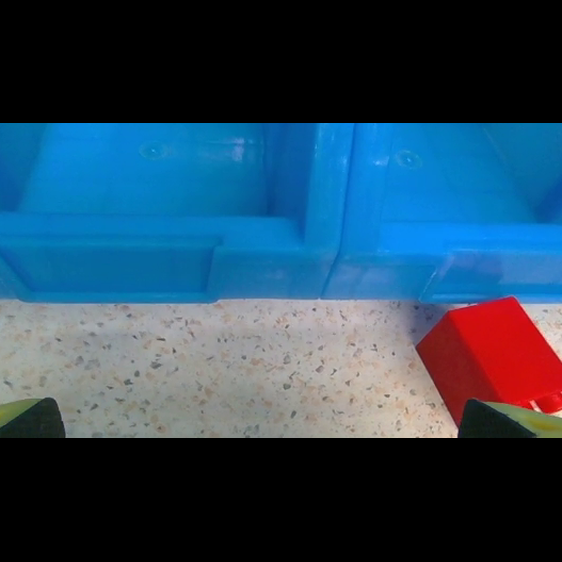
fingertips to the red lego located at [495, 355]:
0.10m
